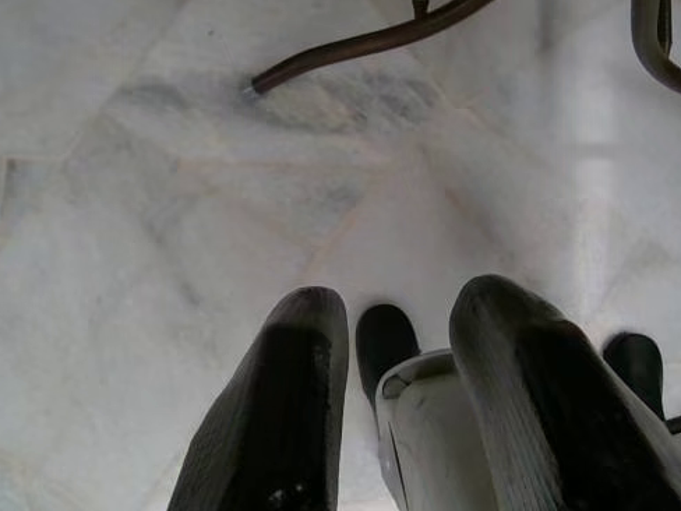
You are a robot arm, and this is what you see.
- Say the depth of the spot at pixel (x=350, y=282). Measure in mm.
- 674 millimetres.
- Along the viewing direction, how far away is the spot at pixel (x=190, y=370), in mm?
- 667 millimetres.
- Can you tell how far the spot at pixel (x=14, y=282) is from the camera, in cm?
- 68.3 centimetres.
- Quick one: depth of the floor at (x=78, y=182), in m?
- 0.696 metres.
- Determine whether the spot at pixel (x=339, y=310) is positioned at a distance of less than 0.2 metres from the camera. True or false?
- True.
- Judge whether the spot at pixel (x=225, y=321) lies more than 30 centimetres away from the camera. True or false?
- True.
